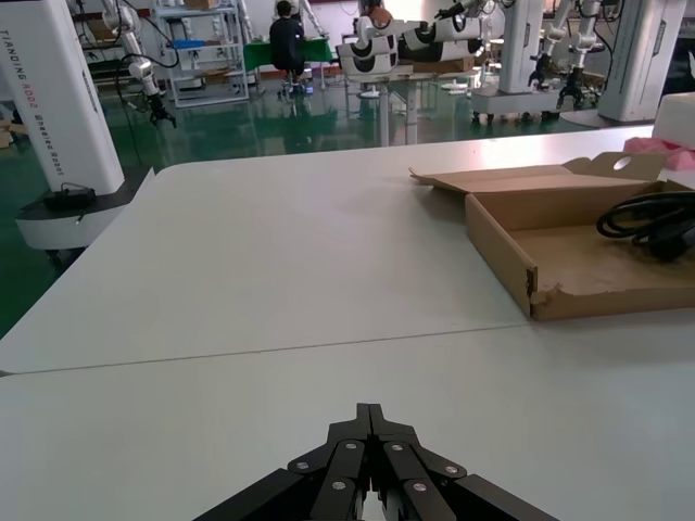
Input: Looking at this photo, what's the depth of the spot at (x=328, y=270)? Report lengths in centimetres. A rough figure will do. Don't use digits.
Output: forty-eight centimetres
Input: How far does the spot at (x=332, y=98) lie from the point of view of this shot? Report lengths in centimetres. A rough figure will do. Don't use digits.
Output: five hundred five centimetres
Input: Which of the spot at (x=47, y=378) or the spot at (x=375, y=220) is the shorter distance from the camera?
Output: the spot at (x=47, y=378)
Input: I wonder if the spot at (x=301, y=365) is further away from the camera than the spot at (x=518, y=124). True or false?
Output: false
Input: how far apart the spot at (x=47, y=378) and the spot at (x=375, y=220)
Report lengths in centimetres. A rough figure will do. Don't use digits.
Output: forty centimetres
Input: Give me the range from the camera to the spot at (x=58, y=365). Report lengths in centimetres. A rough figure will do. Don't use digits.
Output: thirty-seven centimetres
